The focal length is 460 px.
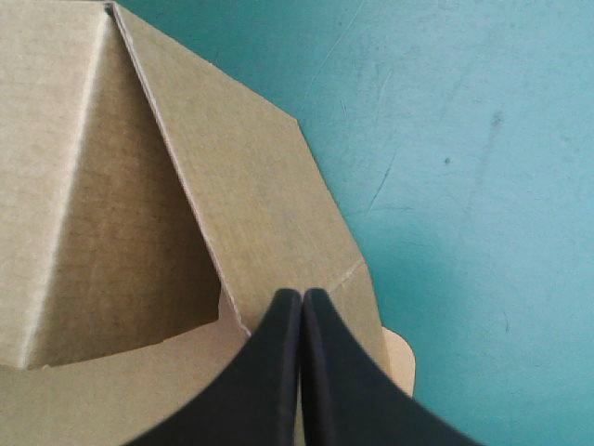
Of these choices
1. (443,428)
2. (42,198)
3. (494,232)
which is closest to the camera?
(443,428)

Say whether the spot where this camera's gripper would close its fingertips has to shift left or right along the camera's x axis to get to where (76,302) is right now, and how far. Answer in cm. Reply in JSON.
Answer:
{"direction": "left", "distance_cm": 6.2}

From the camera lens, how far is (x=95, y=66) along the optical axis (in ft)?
0.414

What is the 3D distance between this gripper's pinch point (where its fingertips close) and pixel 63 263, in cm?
6.5

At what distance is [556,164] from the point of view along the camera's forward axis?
27.1 centimetres

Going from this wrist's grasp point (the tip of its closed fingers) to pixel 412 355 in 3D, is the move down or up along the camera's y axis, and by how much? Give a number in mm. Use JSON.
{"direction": "down", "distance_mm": 62}

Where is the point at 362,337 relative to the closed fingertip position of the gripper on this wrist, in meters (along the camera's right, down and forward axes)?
(0.031, 0.034, 0.100)

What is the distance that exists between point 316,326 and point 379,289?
7.91 inches

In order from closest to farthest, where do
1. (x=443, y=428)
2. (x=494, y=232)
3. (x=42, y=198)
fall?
(x=443, y=428), (x=42, y=198), (x=494, y=232)

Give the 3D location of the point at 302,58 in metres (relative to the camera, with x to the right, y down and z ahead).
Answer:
(0.004, -0.097, 0.311)

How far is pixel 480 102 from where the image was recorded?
0.928 ft

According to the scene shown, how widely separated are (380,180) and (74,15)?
20.6cm

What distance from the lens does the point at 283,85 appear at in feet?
1.026

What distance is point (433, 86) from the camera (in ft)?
0.951

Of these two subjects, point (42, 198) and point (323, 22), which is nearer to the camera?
point (42, 198)

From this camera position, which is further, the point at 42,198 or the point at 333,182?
the point at 333,182

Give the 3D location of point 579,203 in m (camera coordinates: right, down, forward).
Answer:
(0.164, 0.001, 0.267)

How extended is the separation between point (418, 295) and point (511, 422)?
8.7cm

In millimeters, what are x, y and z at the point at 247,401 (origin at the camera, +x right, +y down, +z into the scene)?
(-7, 30, 70)

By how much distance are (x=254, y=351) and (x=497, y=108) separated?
0.814 feet

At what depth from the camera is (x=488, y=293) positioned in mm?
275

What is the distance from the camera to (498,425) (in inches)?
10.59

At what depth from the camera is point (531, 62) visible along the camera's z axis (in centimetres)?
27.8

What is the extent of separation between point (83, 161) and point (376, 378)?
94 millimetres

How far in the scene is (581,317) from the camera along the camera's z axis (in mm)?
263

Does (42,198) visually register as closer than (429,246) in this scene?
Yes
